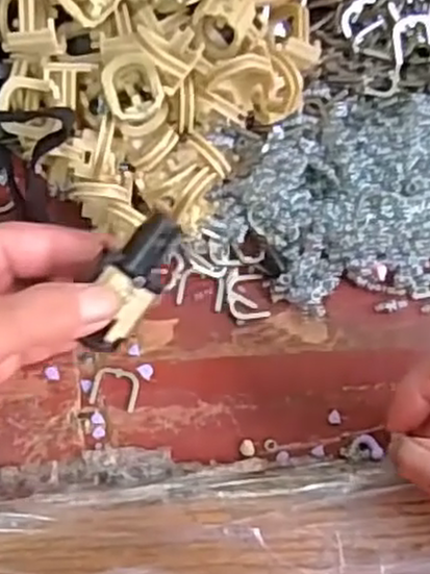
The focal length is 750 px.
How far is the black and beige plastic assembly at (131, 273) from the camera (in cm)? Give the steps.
Opposite edges: (164, 214), (92, 350)
Physical size ≈ 5.4 cm
Size in the image = sqrt((164 - 92)^2 + (350 - 214)^2) = 154 px
Depth = focal length * physical size / size in the image = 750 * 5.4 / 154 = 26.3 cm
